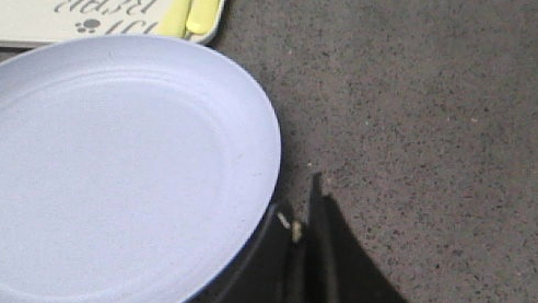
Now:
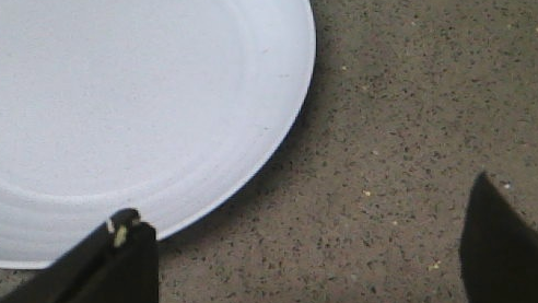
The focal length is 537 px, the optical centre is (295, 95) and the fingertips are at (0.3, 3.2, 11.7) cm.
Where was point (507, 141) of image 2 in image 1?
[456, 215]
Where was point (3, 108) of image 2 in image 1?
[11, 225]
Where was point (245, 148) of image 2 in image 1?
[224, 240]
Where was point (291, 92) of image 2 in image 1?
[263, 188]
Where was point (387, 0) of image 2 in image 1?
[343, 106]
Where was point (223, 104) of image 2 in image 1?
[205, 204]
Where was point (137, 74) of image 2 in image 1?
[130, 185]
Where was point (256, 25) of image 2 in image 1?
[232, 136]
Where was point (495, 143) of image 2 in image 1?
[446, 218]
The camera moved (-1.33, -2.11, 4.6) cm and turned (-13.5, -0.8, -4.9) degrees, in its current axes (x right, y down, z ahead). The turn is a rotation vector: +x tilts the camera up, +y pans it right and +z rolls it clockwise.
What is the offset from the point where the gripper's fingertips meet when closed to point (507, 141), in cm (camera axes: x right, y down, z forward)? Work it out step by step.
In image 1: (456, 215)
Lens distortion: small
Corrected for the turn = (456, 215) rotated by (13.5, 0.8, 4.9) degrees = (455, 100)
Parallax in x = 455 - 507 = -52 px
Pixels from centre = 455 - 295 = 160 px
Depth = (focal length * move right - pixels from centre * move ahead) / parallax = (537 * (-1.33) - 160 * 4.6) / (-52) = (-714.21 - 736) / (-52) = -1450.21 / (-52) = 27.9 cm
Right of the camera = (x - centre x) * depth / focal length = (507 - 295) * 27.9 / 537 = 11.0 cm
Down from the camera = (y - centre y) * depth / focal length = (141 - 95) * 27.9 / 537 = 2.4 cm
Offset = (right, down, depth) - fingertips = (11.0, 2.4, 27.9) - (0.3, 3.2, 11.7) = (10.7, -0.8, 16.2) cm
Between the fingers? no
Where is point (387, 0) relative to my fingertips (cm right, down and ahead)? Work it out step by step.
In image 1: (343, 106)
Lens distortion: small
Corrected for the turn = (343, 106) rotated by (13.5, 0.8, 4.9) degrees = (356, -18)
Parallax in x = 356 - 387 = -31 px
Pixels from centre = 356 - 295 = 61 px
Depth = (focal length * move right - pixels from centre * move ahead) / parallax = (537 * (-1.33) - 61 * 4.6) / (-31) = (-714.21 - 280.6) / (-31) = -994.81 / (-31) = 32.1 cm
Right of the camera = (x - centre x) * depth / focal length = (387 - 295) * 32.1 / 537 = 5.5 cm
Down from the camera = (y - centre y) * depth / focal length = (0 - 95) * 32.1 / 537 = -5.7 cm
Offset = (right, down, depth) - fingertips = (5.5, -5.7, 32.1) - (0.3, 3.2, 11.7) = (5.2, -8.9, 20.4) cm
Between the fingers? no
